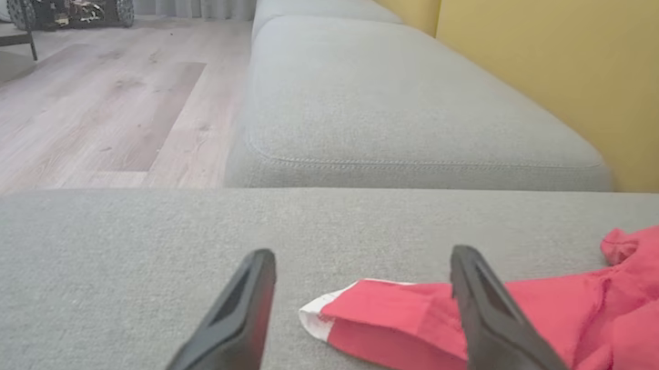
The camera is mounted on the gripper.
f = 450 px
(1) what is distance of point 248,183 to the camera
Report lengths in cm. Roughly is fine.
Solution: 59 centimetres
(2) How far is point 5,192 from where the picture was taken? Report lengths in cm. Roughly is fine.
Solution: 111 centimetres
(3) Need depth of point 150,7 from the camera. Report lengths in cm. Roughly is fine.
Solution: 350 centimetres
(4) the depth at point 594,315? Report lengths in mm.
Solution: 220 millimetres
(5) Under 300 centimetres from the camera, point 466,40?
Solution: yes
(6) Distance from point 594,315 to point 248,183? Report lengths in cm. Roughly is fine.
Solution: 44 centimetres
